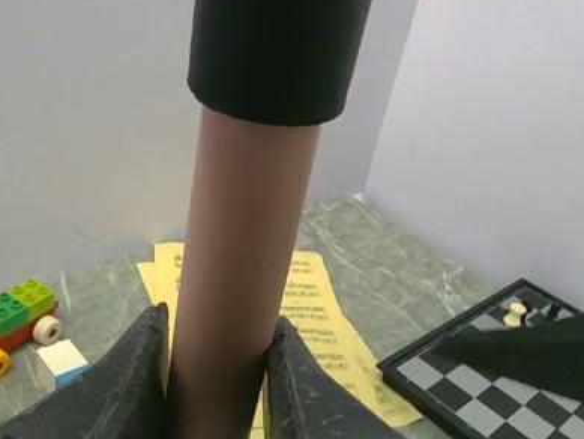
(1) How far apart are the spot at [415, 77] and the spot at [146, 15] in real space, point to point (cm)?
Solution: 43.5
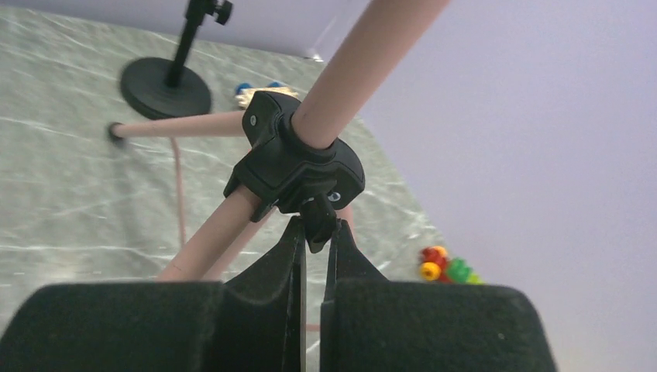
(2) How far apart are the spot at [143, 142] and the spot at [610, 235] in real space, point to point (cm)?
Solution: 61.9
